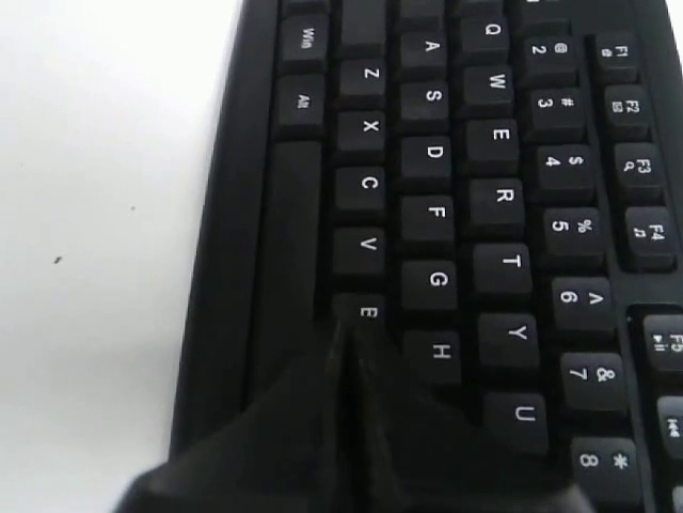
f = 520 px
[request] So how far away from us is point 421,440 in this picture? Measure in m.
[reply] 0.067 m
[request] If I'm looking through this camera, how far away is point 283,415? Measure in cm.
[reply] 7.4 cm
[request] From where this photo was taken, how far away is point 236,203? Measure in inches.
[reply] 6.3 in
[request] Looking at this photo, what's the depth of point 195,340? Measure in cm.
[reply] 14.9 cm
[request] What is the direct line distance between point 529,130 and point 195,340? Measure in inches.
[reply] 4.4 in
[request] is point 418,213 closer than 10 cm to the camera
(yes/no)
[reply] no
